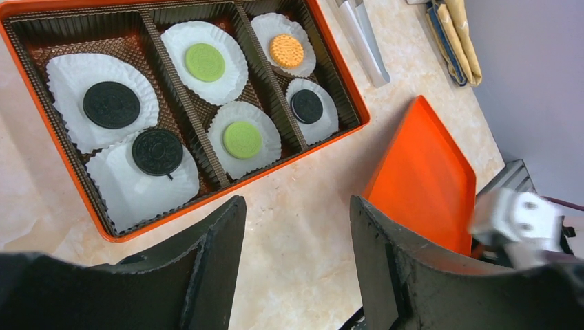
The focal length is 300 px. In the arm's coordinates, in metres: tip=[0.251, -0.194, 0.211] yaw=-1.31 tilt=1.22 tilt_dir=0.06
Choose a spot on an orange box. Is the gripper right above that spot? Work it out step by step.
Orange box: at (49, 27)
Spot straight below the gripper: (206, 230)
Gap right in the image ≈ -0.157 m
Gap up in the image ≈ 0.160 m
Image right, in the arm's axes = (cos(yaw), sin(yaw)) = (cos(-1.31), sin(-1.31)) = (0.258, -0.966)
Image up, in the arm's axes = (-sin(yaw), cos(yaw)) = (0.966, 0.258)
Move = gap right × image right + gap up × image up = -0.157 × (0.258, -0.966) + 0.160 × (0.966, 0.258) = (0.114, 0.193) m
Target = tip + move = (0.251, -0.194) + (0.114, 0.193) = (0.365, -0.001) m
Length of the move = √(0.114² + 0.193²) = 0.224 m
Lined up (within 0.02 m)? 0.224 ≥ 0.02, so no
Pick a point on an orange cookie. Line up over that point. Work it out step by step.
Orange cookie: at (286, 51)
Spot straight below the gripper: (206, 230)
Gap right in the image ≈ 0.077 m
Gap up in the image ≈ 0.236 m
Image right, in the arm's axes = (cos(yaw), sin(yaw)) = (cos(-1.31), sin(-1.31)) = (0.258, -0.966)
Image up, in the arm's axes = (-sin(yaw), cos(yaw)) = (0.966, 0.258)
Move = gap right × image right + gap up × image up = 0.077 × (0.258, -0.966) + 0.236 × (0.966, 0.258) = (0.248, -0.013) m
Target = tip + move = (0.251, -0.194) + (0.248, -0.013) = (0.499, -0.207) m
Length of the move = √(0.248² + (-0.013)²) = 0.248 m
Lined up before moving (within 0.02 m)? 0.248 ≥ 0.02, so no
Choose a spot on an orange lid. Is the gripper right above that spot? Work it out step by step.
Orange lid: at (422, 183)
Spot straight below the gripper: (206, 230)
Gap right in the image ≈ 0.331 m
Gap up in the image ≈ 0.088 m
Image right, in the arm's axes = (cos(yaw), sin(yaw)) = (cos(-1.31), sin(-1.31)) = (0.258, -0.966)
Image up, in the arm's axes = (-sin(yaw), cos(yaw)) = (0.966, 0.258)
Move = gap right × image right + gap up × image up = 0.331 × (0.258, -0.966) + 0.088 × (0.966, 0.258) = (0.170, -0.297) m
Target = tip + move = (0.251, -0.194) + (0.170, -0.297) = (0.421, -0.491) m
Length of the move = √(0.170² + (-0.297)²) = 0.342 m
Lined up (within 0.02 m)? 0.342 ≥ 0.02, so no
